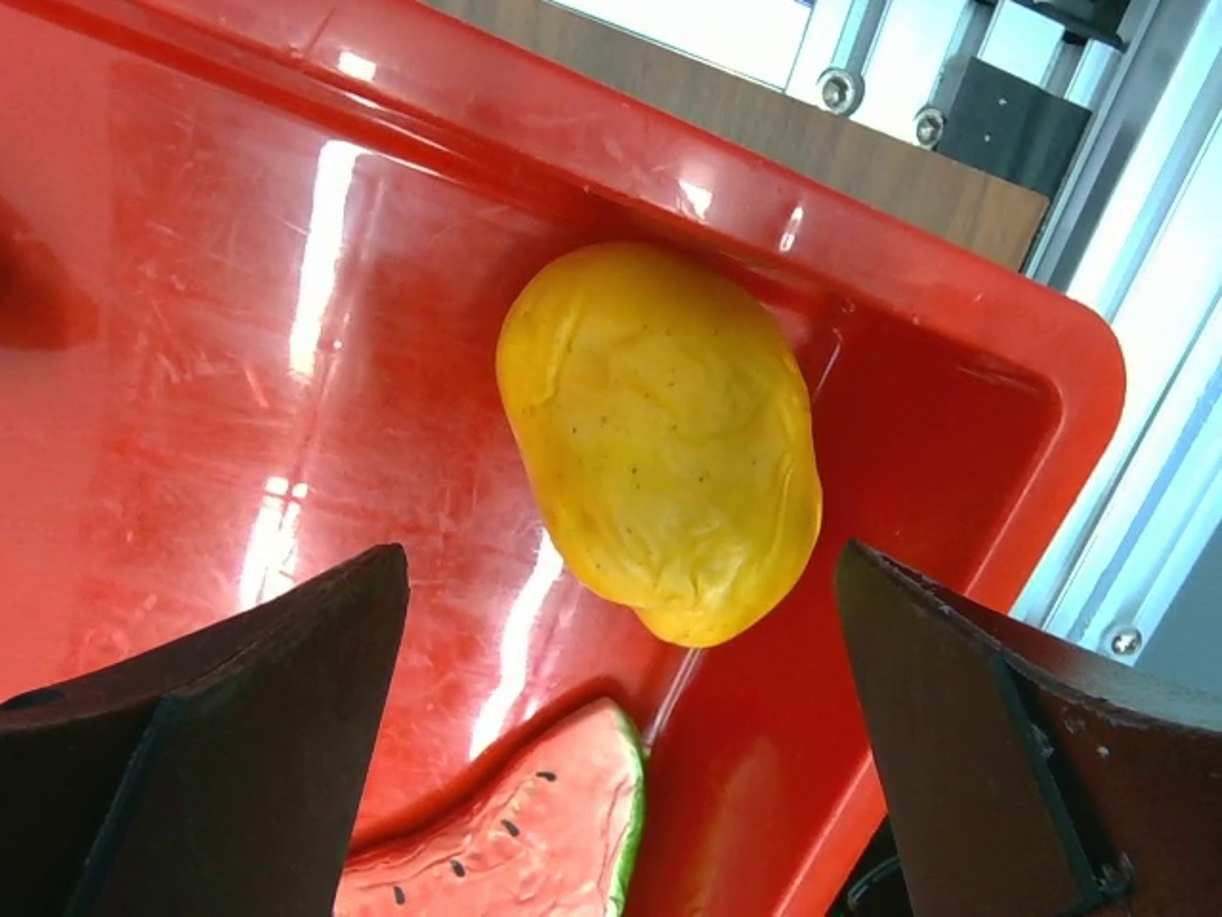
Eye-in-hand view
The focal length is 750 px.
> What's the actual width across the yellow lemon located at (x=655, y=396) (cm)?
I'd put it at 5.8 centimeters.
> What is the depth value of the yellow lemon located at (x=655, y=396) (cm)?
The depth is 14.2 centimeters.
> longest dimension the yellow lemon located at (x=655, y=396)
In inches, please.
About 3.4 inches.
